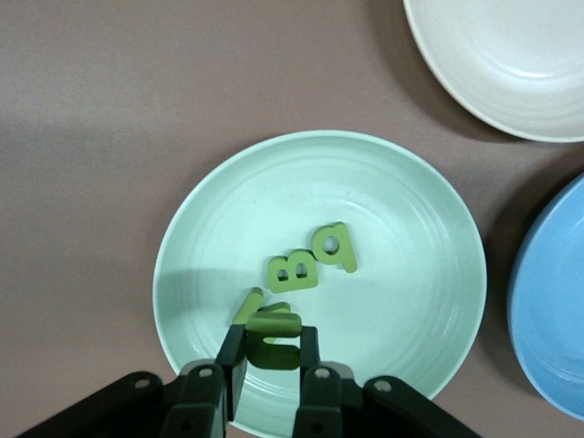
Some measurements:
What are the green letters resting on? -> The pale green plate
Could you estimate how far the pale green plate seen at (393, 209) is from the camera? [inches] -> Approx. 8.6 inches
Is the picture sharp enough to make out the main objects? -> Yes, the image is a little soft, but the main objects are clear enough to make out.
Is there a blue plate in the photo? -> Yes, part of a blue plate is visible at the right edge.
Estimate the distance from the camera to the point at (286, 130). [inches] -> Approx. 8.4 inches
